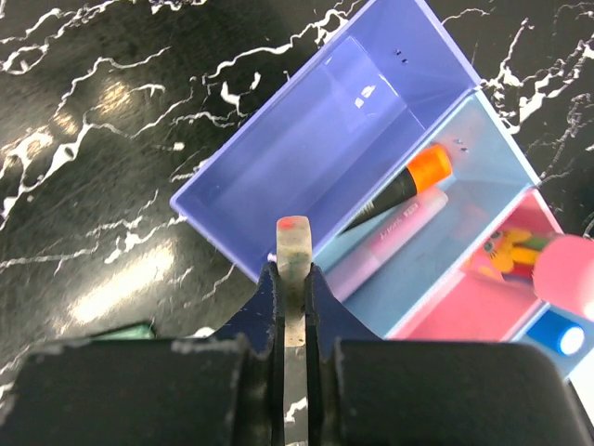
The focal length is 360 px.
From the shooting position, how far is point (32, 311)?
237 millimetres

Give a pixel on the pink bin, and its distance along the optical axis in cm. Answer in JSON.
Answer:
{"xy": [464, 316], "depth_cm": 28.7}

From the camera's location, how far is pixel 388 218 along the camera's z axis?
0.280 metres

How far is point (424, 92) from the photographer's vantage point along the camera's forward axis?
242 mm

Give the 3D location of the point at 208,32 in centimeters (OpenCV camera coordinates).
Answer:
(-6.0, -12.6, 23.4)

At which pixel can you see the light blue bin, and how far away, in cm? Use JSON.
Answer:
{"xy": [464, 139], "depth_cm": 24.9}

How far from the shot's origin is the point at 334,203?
0.765ft

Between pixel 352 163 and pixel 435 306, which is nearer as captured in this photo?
pixel 352 163

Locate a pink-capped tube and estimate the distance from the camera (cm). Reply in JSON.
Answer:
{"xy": [566, 273], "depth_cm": 19.3}

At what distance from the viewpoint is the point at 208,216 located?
0.227 m

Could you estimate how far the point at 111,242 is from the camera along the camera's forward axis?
0.242 m

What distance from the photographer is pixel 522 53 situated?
296mm

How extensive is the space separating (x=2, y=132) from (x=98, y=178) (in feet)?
0.189

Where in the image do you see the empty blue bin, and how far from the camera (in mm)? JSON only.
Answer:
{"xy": [325, 121], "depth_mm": 259}

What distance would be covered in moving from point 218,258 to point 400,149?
145mm

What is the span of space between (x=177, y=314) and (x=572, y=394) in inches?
14.49

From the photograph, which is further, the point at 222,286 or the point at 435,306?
the point at 435,306

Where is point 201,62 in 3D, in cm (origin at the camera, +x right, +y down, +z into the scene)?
(-6.5, -10.7, 23.6)

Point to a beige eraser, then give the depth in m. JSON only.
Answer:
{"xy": [293, 243], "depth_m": 0.125}

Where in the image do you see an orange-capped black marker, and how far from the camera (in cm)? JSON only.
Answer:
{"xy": [408, 181], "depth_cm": 26.8}

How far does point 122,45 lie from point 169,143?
6.4 cm

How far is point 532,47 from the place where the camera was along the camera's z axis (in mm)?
297
